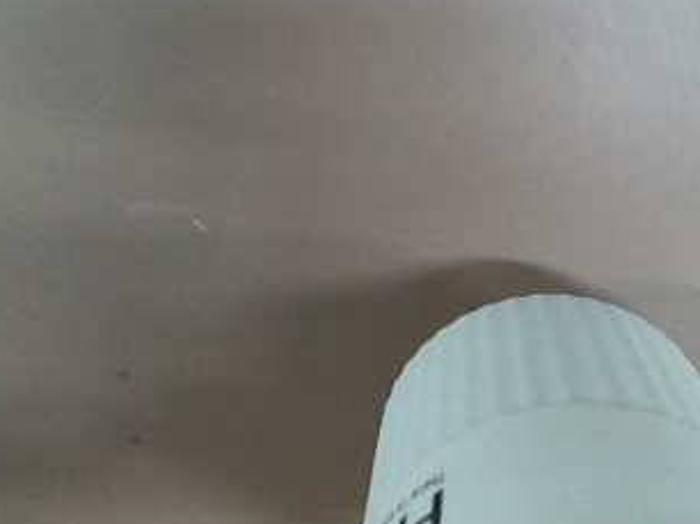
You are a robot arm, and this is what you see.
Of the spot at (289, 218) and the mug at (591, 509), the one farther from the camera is the spot at (289, 218).
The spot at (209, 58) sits 222 mm from the camera.
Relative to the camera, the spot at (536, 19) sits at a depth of 210 mm.
